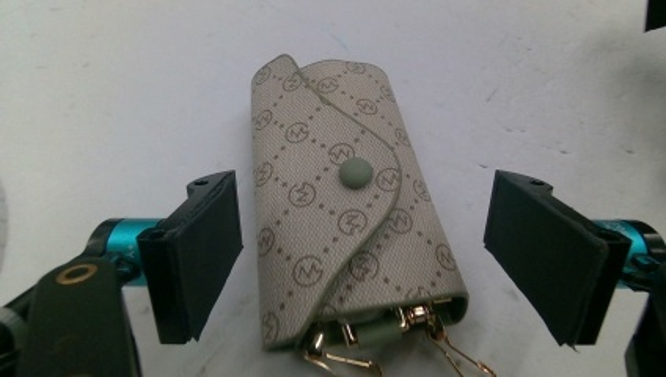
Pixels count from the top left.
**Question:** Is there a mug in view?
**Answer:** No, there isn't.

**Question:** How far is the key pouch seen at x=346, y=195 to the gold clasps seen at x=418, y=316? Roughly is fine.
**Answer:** around 39 millimetres

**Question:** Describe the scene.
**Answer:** A beige key pouch with a repeating circular monogram pattern lies on a pale surface, its flap held by a greenish snap button. Gold-coloured metal clips stick out from its lower end. Two black gripper fingers with teal parts sit on either side of it.

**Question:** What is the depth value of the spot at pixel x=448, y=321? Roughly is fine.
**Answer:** around 105 millimetres

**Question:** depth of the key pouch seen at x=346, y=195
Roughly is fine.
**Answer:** around 101 millimetres

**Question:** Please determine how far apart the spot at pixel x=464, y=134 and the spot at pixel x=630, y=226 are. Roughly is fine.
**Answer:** around 91 millimetres

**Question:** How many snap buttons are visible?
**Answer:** There is one snap button.

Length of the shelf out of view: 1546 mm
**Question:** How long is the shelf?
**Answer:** 1546 mm

